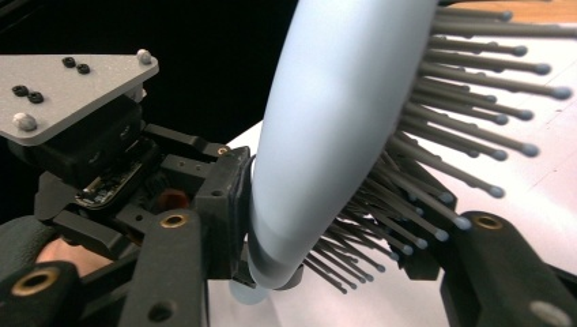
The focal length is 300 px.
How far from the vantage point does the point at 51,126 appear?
0.10 meters

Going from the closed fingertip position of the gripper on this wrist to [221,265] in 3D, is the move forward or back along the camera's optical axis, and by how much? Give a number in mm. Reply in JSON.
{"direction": "back", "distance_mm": 37}

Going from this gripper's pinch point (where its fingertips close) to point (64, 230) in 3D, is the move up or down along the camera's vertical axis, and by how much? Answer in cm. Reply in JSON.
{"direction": "down", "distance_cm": 2.4}

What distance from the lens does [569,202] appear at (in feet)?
0.61

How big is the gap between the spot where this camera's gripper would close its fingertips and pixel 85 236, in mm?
103

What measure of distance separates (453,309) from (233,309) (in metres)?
0.20

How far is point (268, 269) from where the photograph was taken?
0.10 m

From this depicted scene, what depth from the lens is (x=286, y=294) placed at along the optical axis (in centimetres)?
22.5

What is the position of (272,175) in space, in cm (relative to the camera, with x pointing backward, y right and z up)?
(-8.1, -0.4, -0.3)

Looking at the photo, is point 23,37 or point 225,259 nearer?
point 225,259

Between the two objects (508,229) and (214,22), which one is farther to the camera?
(214,22)

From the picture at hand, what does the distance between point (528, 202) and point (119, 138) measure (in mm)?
251

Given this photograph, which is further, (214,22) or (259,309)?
(214,22)

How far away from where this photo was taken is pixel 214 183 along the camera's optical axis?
0.08 meters

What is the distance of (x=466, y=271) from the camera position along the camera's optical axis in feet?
0.20

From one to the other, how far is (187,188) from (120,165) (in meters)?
0.04

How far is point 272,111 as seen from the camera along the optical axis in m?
0.07

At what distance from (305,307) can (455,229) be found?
0.17 meters

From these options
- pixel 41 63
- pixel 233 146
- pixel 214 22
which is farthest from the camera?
pixel 214 22

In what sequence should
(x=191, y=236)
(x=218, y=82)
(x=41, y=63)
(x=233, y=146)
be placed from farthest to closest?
(x=218, y=82) > (x=233, y=146) > (x=41, y=63) > (x=191, y=236)

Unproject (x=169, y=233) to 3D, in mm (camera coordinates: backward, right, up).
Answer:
(-65, -26, -16)

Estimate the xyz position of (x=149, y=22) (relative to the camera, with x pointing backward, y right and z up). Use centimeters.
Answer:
(-84.6, -40.0, 40.5)

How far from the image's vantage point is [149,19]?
84.2 cm

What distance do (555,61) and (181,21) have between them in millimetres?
901

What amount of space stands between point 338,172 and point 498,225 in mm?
39

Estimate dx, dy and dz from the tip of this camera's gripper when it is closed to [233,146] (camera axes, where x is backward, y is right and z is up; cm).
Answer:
(-33.1, -9.1, 3.2)

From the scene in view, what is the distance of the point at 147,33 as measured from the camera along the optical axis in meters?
0.85
